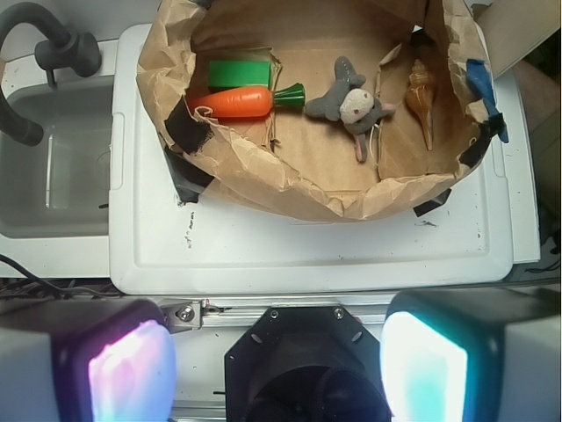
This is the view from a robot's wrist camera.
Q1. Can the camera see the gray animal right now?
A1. yes

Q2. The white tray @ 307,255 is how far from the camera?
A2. 28.5cm

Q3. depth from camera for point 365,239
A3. 28.4cm

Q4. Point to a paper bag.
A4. 290,188

